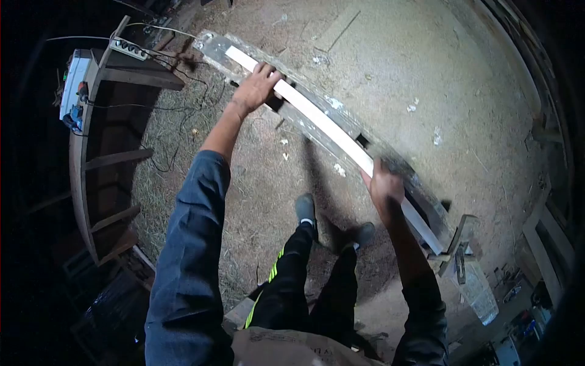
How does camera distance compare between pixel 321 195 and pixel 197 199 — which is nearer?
pixel 197 199

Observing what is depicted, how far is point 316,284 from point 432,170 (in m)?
1.095

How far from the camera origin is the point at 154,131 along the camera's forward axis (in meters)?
1.164

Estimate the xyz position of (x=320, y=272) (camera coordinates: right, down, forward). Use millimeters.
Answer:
(166, 620, 1218)

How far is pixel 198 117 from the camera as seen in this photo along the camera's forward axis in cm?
108.7

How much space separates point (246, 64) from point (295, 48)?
65.4cm

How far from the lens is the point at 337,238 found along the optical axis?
1.141 metres

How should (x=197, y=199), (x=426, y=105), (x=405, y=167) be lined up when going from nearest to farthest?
(x=197, y=199)
(x=405, y=167)
(x=426, y=105)

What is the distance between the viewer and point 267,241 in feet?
4.112

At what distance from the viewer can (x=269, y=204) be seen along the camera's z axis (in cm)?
117.5

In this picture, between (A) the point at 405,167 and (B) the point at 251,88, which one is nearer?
(B) the point at 251,88

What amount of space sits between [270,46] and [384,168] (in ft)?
3.266

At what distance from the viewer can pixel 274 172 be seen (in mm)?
1118

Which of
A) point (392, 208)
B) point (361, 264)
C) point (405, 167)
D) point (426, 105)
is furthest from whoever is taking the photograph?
point (361, 264)

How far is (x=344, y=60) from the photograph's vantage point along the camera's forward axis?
0.833 meters

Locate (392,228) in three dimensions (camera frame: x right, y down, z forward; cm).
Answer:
(21.1, 9.7, 37.0)

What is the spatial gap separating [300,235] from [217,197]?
2.500 feet

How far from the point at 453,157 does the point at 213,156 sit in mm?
1193

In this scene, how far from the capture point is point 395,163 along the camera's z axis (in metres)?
0.487

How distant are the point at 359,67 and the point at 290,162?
0.679m

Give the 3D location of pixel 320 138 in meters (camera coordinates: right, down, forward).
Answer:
(0.067, -0.133, 0.529)

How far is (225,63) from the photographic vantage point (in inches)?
20.31

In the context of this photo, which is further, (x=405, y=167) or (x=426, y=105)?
(x=426, y=105)
